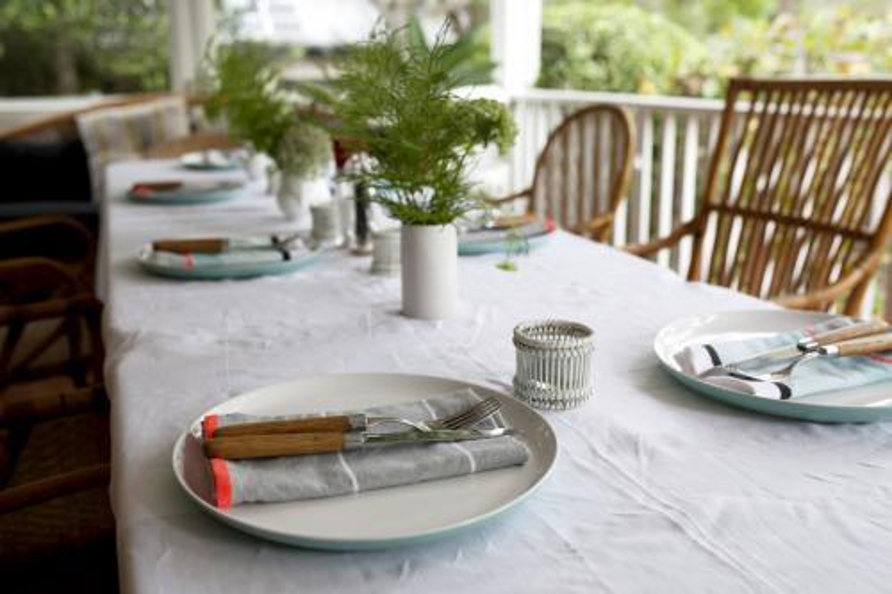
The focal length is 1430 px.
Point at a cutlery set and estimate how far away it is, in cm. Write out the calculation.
Position in the image: (343, 434)
Opposite edges: (204, 445), (511, 430)
Apparent size = sqrt((511 - 204)^2 + (445 - 430)^2) = 307 px
True size ≈ 22.8 cm
Distance = focal length * true size / apparent size = 1430 * 22.8 / 307 = 106.2 cm
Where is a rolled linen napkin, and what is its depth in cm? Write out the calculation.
Position in the image: (355, 461)
Opposite edges: (209, 478), (516, 439)
Apparent size = sqrt((516 - 209)^2 + (478 - 439)^2) = 309 px
True size ≈ 22.4 cm
Distance = focal length * true size / apparent size = 1430 * 22.4 / 309 = 103.7 cm
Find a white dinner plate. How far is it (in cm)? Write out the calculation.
Position in the image: (395, 502)
Opposite edges: (177, 473), (552, 466)
Apparent size = sqrt((552 - 177)^2 + (473 - 466)^2) = 375 px
True size ≈ 26.5 cm
Distance = focal length * true size / apparent size = 1430 * 26.5 / 375 = 101.1 cm
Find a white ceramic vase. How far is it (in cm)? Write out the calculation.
Position in the image: (429, 270)
Opposite edges: (429, 318), (430, 225)
Apparent size = sqrt((430 - 429)^2 + (318 - 225)^2) = 93 px
True size ≈ 9.5 cm
Distance = focal length * true size / apparent size = 1430 * 9.5 / 93 = 146.1 cm
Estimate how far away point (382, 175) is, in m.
1.38
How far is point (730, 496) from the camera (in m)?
1.03
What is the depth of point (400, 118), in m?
1.37
